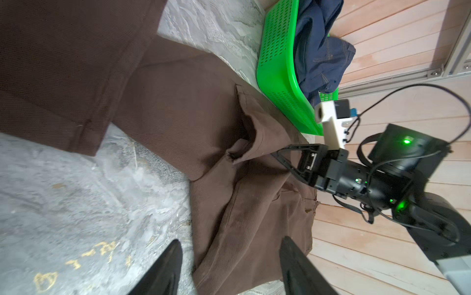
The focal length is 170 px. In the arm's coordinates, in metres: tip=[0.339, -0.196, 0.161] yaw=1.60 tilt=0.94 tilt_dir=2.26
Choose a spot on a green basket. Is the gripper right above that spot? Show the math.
Green basket: pixel (277, 80)
Where the gripper would land: (135, 204)
Offset right in the image ~ 0.228 m
Offset up in the image ~ 0.195 m
Image right, in the arm's axes = (cos(yaw), sin(yaw)) = (cos(1.60), sin(1.60)) = (-0.029, 1.000)
Image up, in the arm's axes = (-sin(yaw), cos(yaw)) = (-1.000, -0.029)
Move = offset right * image right + offset up * image up = 0.228 * (-0.029, 1.000) + 0.195 * (-1.000, -0.029) = (-0.202, 0.222) m
Target = tip + move = (0.339, -0.196) + (-0.202, 0.222) = (0.137, 0.026) m
Distance to move = sqrt((-0.202)**2 + 0.222**2) = 0.300 m
Lined up (within 0.02 m)? 0.300 >= 0.02, so no
